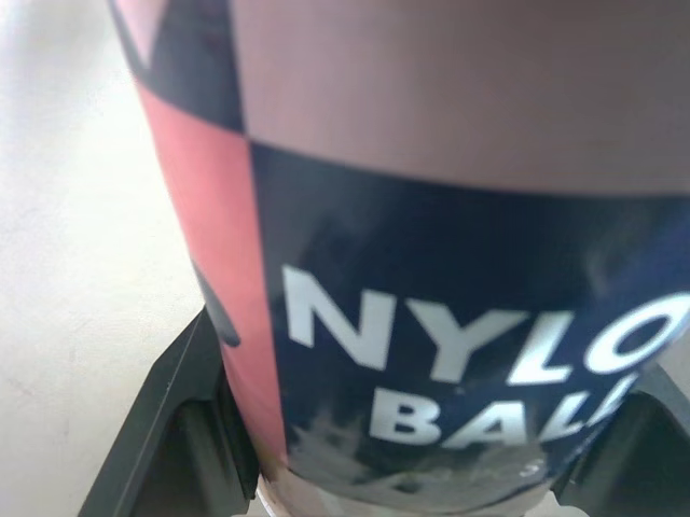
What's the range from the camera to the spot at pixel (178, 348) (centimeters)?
Close to 6.6 cm.
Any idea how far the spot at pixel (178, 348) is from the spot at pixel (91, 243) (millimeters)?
They're about 83 mm apart.
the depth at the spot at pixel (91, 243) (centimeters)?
Close to 12.8 cm.
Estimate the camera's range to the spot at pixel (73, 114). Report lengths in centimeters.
I'd say 14.3 cm.
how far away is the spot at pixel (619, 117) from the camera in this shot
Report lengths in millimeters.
Estimated at 34 mm.
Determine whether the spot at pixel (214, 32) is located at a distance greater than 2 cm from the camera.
yes
